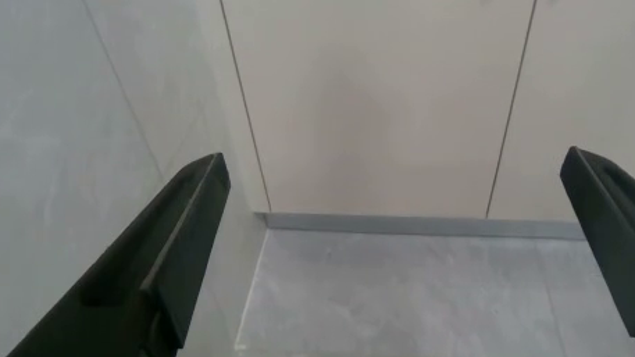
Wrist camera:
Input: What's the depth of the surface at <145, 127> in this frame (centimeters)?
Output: 49.6 cm.
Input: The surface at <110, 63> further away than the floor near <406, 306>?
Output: No.
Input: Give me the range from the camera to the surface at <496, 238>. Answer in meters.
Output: 0.855 m.
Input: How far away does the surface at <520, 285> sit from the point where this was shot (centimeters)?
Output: 79.0 cm.
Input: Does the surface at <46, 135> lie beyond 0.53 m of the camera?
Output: No.
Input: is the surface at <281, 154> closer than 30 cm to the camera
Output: No.
